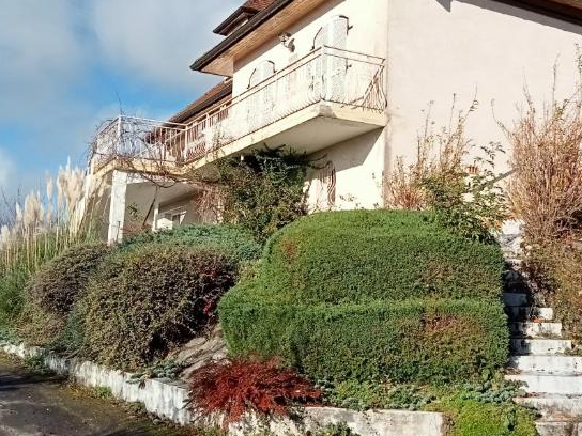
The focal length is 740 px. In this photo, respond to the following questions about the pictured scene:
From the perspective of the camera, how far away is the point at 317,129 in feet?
44.2

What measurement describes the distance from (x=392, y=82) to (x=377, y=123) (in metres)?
0.82

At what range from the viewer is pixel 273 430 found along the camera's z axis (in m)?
7.11

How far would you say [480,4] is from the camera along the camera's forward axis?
1386 centimetres

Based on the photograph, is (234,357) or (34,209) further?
(34,209)

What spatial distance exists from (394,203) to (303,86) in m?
2.97

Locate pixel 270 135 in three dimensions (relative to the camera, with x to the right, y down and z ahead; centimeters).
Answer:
(-38, -158, 1414)

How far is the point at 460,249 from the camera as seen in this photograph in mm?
7800

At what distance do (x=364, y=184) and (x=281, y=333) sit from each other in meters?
6.31

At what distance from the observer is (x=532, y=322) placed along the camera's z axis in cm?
880

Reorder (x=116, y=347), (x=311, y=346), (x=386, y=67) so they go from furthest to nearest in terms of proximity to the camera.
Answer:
(x=386, y=67), (x=116, y=347), (x=311, y=346)

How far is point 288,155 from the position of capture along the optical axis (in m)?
15.0

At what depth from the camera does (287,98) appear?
46.8 ft

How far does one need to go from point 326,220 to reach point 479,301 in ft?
6.42

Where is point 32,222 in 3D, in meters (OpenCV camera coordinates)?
(-5.23, 0.08, 15.91)

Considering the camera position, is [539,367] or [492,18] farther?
[492,18]

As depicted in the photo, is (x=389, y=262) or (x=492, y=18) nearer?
(x=389, y=262)

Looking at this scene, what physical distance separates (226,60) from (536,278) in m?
12.4

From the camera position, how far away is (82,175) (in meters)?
16.1

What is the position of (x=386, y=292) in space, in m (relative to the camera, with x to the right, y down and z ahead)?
(0.99, 0.77, 7.62)

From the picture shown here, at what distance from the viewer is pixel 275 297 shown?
7.90 m

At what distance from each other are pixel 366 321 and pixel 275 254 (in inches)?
58.3

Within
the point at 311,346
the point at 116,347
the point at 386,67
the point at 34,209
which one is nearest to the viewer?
the point at 311,346
